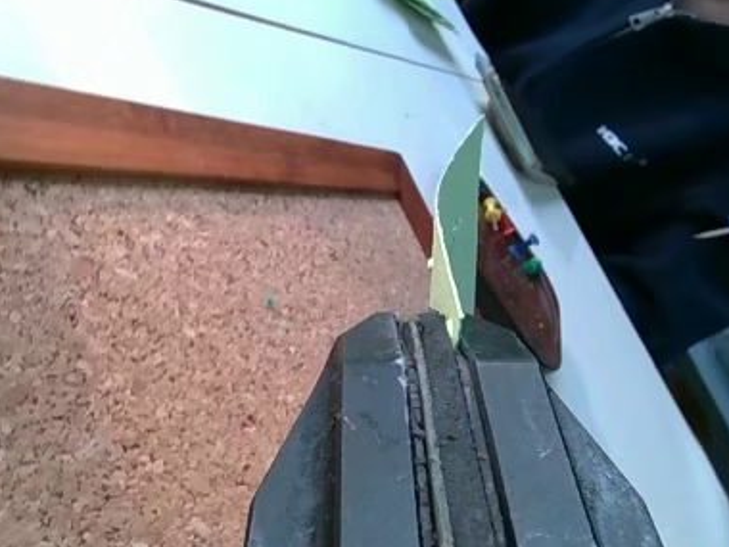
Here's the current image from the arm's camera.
<question>What's the distance to the tray at column 524, row 302 from the camera position?</question>
<answer>Roughly 326 millimeters from the viewpoint.</answer>
<question>Estimate, in the real 3D scene, the distance from the tray at column 524, row 302 to the spot at column 455, row 334.</question>
<answer>That's roughly 246 millimeters.</answer>
<question>Tell me how far into the scene the spot at column 363, row 486 sits, measured from the camera.</question>
<answer>The spot at column 363, row 486 sits about 64 millimeters away.</answer>
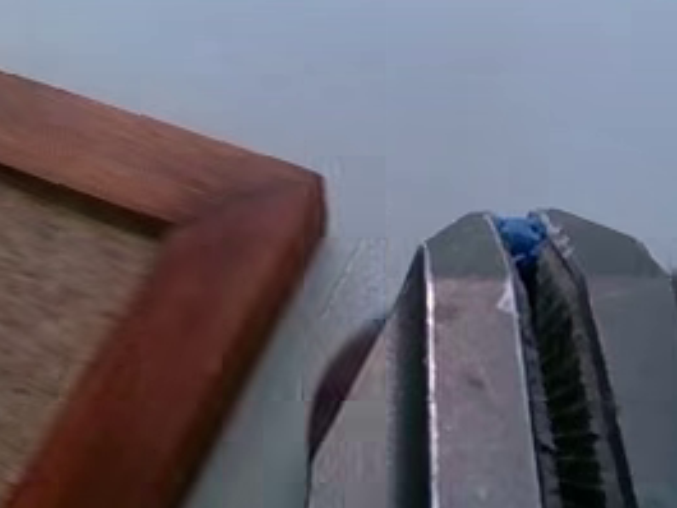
<question>What's the distance to the tiny blue pin at column 517, row 238 from the camera position?</question>
<answer>Roughly 89 millimeters from the viewpoint.</answer>
<question>Estimate, in the real 3D scene, the distance from the spot at column 62, row 412 to the tiny blue pin at column 517, row 238.</question>
<answer>That's roughly 84 millimeters.</answer>
<question>Tell me how far into the scene the spot at column 62, row 412 sits, measured from the camera.</question>
<answer>The spot at column 62, row 412 sits about 148 millimeters away.</answer>
